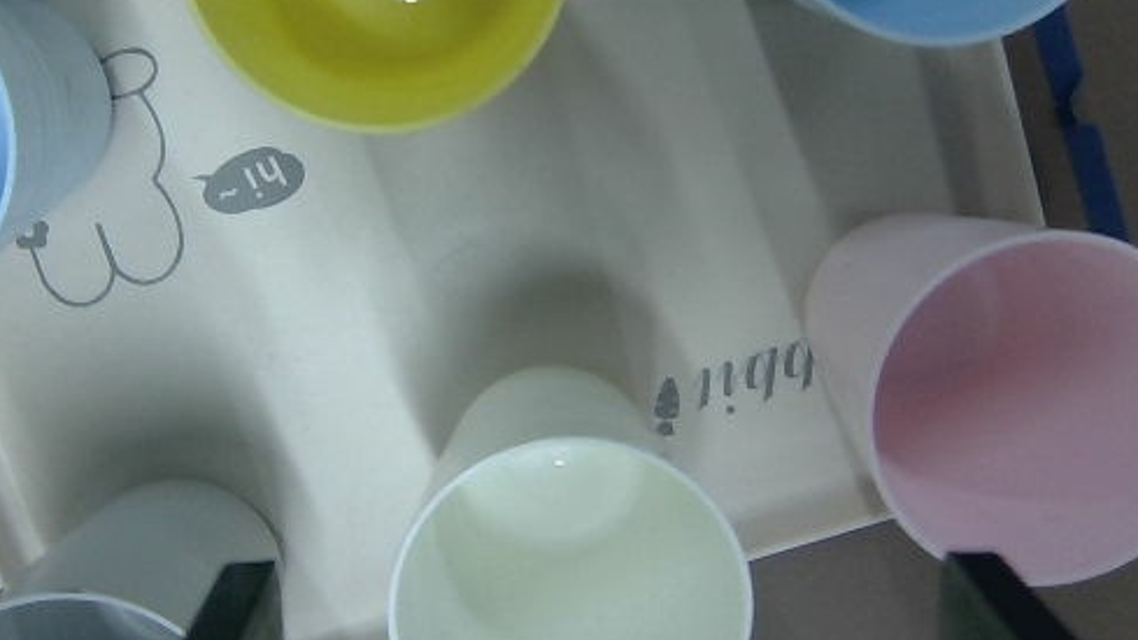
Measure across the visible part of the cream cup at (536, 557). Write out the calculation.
Actual span ~ 7.5 cm
Edge pixels: (399, 557), (745, 557)
Span in the image = 745 - 399 = 346 px
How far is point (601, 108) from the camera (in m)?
0.293
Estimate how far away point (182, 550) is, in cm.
26.4
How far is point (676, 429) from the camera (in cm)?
30.7
